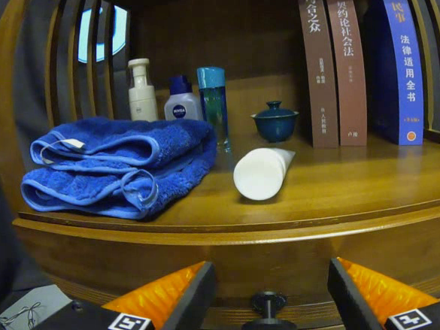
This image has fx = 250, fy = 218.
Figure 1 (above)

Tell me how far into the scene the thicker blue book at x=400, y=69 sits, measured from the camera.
Around 23 centimetres
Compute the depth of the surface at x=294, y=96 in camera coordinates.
Around 44 centimetres
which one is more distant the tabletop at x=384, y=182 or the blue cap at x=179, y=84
The blue cap
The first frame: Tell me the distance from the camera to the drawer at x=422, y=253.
Around 11 centimetres
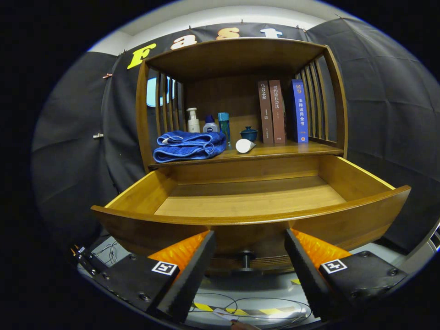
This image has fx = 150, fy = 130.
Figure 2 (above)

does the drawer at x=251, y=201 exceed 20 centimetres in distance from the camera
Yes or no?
Yes
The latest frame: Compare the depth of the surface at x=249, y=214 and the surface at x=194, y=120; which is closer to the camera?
The surface at x=249, y=214
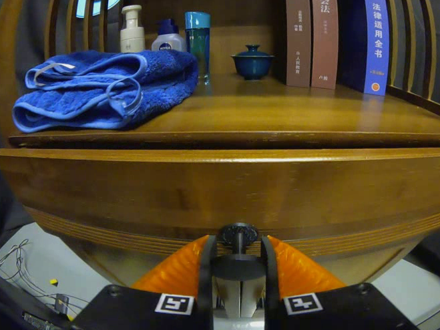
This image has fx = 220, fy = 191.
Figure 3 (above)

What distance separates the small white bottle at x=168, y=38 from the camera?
Around 30 centimetres
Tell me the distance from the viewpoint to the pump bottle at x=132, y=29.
Around 27 centimetres
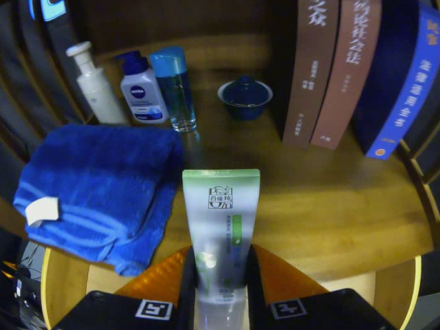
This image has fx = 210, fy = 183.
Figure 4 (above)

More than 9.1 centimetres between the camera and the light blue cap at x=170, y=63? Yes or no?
Yes
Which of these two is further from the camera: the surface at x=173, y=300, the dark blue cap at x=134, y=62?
The dark blue cap at x=134, y=62
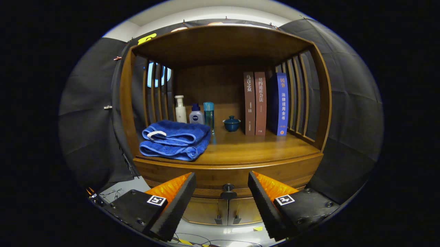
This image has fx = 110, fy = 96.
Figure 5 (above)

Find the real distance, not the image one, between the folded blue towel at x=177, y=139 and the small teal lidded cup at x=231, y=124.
Around 23 centimetres
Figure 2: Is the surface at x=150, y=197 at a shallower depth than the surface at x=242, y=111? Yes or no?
Yes
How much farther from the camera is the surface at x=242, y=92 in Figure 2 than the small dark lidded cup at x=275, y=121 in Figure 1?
26 centimetres
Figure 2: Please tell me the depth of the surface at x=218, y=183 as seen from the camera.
Around 48 centimetres
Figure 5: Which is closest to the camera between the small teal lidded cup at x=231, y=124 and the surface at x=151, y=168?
The surface at x=151, y=168
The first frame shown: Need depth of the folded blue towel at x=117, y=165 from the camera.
Around 18 centimetres
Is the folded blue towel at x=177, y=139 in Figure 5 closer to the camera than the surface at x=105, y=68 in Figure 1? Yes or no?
Yes
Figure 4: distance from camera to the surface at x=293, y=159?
Around 25 centimetres
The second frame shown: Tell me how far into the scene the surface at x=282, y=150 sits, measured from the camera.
Around 35 centimetres
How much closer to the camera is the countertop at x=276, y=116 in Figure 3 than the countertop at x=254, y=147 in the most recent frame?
14 centimetres
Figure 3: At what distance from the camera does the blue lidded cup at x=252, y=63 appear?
Around 30 centimetres
